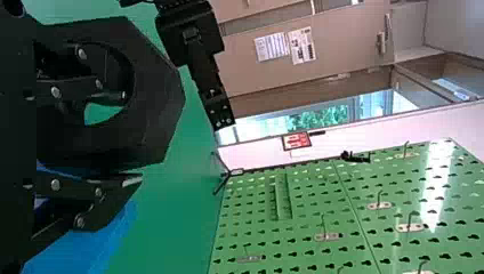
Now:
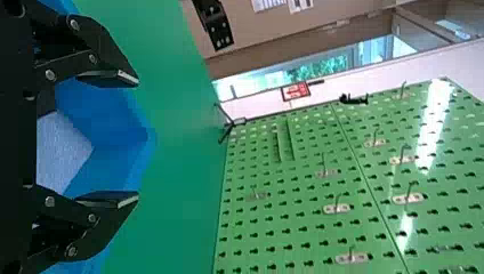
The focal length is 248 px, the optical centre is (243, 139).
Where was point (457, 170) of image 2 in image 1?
[471, 246]
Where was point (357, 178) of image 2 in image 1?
[361, 246]
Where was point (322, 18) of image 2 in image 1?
[324, 71]
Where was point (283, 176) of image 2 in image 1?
[280, 236]
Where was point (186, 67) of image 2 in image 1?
[185, 116]
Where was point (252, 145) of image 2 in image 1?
[249, 198]
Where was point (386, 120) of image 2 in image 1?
[389, 180]
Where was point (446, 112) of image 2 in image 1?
[453, 176]
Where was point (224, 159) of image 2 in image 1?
[218, 212]
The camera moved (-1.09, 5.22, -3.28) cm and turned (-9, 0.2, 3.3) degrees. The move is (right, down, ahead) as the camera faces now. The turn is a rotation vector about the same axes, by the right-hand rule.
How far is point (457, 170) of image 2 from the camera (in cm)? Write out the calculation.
Match in image 1: (471, 246)
Lens distortion: small
Without the rotation = (471, 246) rotated by (9, -0.2, -3.3) degrees = (463, 190)
Shift in y = 190 - 170 = 20 px
Pixels from centre = 190 - 139 = 51 px
Depth = (focal length * move down - pixels from centre * move ahead) / shift = (248 * 5.22 - 51 * (-3.28)) / 20 = (1294.56 - (-167.28)) / 20 = 1461.84 / 20 = 73.1 cm
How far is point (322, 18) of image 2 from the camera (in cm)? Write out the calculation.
Match in image 1: (324, 71)
Lens distortion: small
Without the rotation = (324, 71) rotated by (9, -0.2, -3.3) degrees = (322, 22)
Shift in y = 22 - 18 = 4 px, too small to triangulate
Depth ~ 226.6 cm
